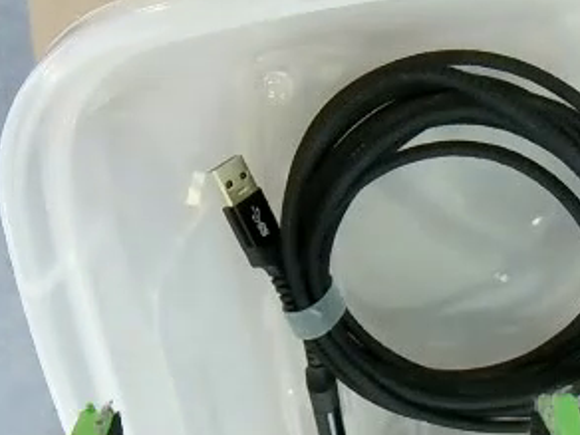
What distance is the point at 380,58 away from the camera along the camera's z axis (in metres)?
0.216

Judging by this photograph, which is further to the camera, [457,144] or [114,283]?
[457,144]

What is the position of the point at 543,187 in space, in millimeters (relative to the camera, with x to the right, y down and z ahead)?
(83, -10, 228)

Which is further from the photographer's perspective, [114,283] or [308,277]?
[308,277]

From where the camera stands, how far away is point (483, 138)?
0.732ft

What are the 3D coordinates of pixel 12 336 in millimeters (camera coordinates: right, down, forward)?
(-593, 251, 1449)

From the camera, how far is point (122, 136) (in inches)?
5.77

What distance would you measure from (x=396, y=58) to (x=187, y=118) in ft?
0.229

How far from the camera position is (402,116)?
203 mm

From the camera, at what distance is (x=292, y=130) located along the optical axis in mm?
225

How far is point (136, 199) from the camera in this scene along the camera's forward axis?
16.7 cm

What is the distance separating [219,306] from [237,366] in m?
0.024

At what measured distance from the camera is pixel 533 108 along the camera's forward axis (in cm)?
19.7

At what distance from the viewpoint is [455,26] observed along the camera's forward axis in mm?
209

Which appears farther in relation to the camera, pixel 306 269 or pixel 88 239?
pixel 306 269

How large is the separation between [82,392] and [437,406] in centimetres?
12.4

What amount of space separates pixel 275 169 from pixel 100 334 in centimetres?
8.8

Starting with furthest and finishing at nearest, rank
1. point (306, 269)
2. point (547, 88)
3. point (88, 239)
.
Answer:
1. point (306, 269)
2. point (547, 88)
3. point (88, 239)

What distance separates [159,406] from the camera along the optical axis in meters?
0.186

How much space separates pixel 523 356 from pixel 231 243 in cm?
10.5

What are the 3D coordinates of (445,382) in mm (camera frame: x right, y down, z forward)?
(52, 55, 234)

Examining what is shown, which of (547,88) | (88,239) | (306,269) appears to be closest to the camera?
(88,239)

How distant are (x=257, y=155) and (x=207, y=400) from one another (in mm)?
77
